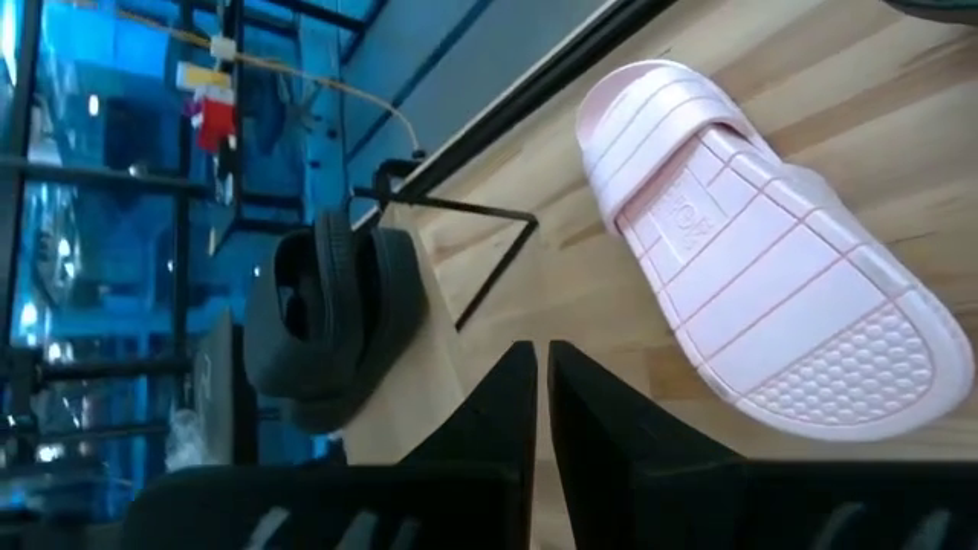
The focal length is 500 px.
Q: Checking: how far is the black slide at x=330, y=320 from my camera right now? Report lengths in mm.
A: Seen from the camera, the black slide at x=330, y=320 lies at a depth of 285 millimetres.
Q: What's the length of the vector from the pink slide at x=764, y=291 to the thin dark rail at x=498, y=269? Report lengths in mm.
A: The actual distance between the pink slide at x=764, y=291 and the thin dark rail at x=498, y=269 is close to 306 millimetres.
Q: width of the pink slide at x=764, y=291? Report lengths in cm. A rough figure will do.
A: A gripper closing on the pink slide at x=764, y=291 needs an opening of about 11 centimetres.
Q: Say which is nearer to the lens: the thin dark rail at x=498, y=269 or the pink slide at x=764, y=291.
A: Between the thin dark rail at x=498, y=269 and the pink slide at x=764, y=291, the one more in the foreground is the pink slide.
